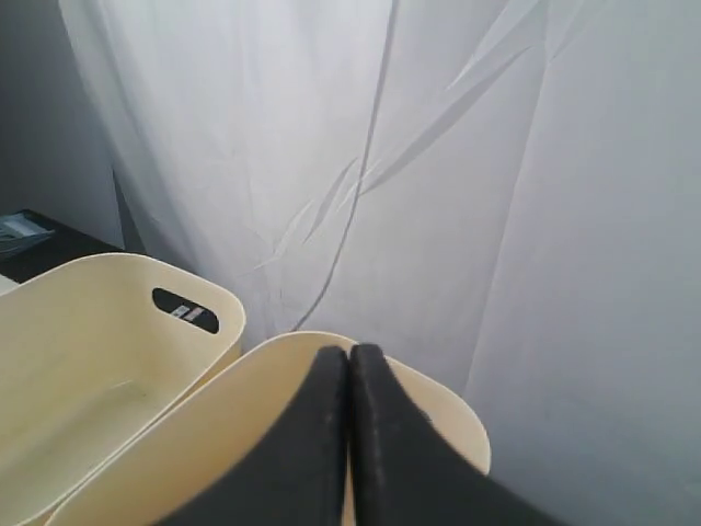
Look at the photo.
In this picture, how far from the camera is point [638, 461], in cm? 49 centimeters
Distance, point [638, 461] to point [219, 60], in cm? 56 centimeters
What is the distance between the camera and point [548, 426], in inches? 21 inches
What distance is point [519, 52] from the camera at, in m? 0.40 meters
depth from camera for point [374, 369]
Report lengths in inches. 4 inches
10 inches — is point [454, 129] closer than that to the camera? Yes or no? no
